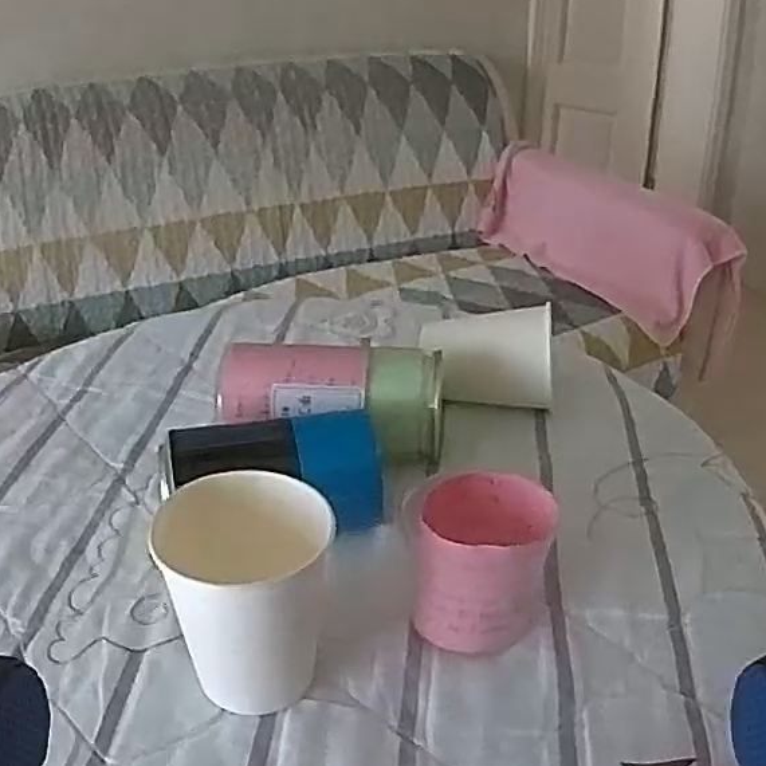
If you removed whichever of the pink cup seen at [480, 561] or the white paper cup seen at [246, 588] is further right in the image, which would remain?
the white paper cup
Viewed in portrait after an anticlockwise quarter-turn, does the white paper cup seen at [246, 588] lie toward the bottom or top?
bottom
